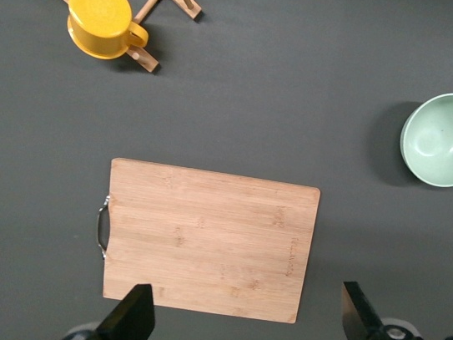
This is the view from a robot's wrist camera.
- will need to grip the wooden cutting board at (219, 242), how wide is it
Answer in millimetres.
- 324 mm
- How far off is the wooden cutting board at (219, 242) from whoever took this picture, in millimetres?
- 527 mm
